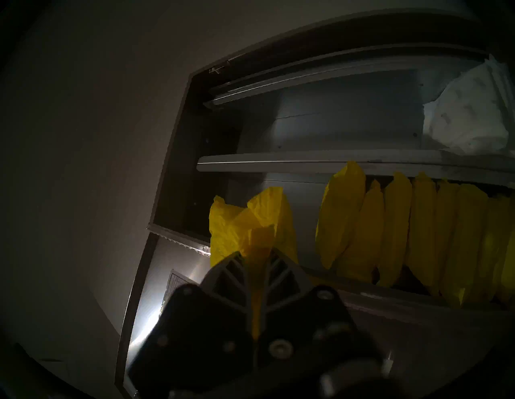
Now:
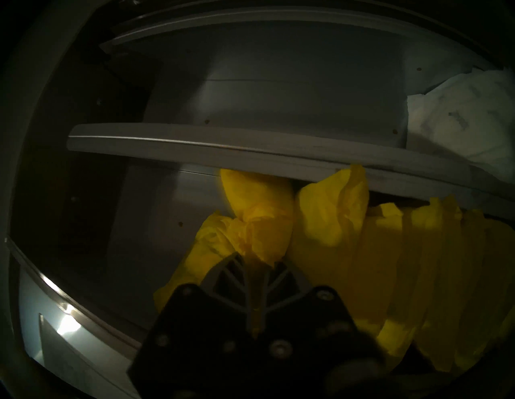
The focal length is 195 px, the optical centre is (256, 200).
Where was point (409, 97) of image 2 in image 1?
[424, 105]
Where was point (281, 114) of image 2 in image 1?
[328, 134]
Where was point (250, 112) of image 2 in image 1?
[307, 136]
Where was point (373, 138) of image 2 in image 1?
[398, 142]
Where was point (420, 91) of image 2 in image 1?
[432, 99]
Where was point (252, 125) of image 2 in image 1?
[309, 145]
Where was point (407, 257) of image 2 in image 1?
[388, 208]
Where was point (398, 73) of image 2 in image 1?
[407, 91]
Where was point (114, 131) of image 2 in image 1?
[227, 158]
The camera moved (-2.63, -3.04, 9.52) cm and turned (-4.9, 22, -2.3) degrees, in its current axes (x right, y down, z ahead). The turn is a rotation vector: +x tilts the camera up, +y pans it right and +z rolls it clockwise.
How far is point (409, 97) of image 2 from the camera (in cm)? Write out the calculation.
In image 1: (424, 105)
Lens distortion: too large to triangulate
Estimated depth ≈ 16.9 cm
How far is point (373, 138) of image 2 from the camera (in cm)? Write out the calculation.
In image 1: (398, 142)
Lens distortion: too large to triangulate
Estimated depth ≈ 17.7 cm
